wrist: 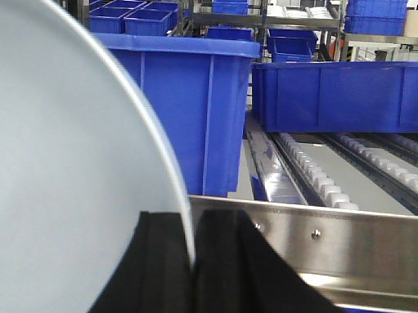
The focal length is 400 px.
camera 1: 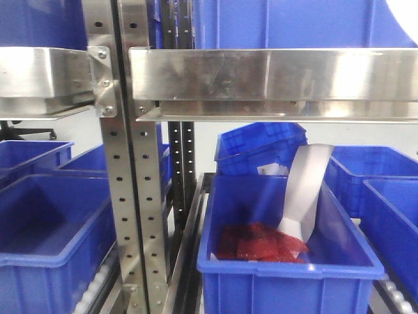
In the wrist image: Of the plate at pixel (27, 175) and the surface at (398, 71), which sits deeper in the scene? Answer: The surface at (398, 71).
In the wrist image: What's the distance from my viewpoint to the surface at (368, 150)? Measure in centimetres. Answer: 79.4 centimetres.
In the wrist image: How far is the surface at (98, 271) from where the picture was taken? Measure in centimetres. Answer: 14.0 centimetres.
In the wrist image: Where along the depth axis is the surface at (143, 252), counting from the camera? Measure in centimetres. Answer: 9.2 centimetres.
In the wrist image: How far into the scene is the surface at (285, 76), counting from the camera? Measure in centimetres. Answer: 97.5 centimetres.
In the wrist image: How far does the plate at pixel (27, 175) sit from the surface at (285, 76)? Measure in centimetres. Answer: 88.9 centimetres.
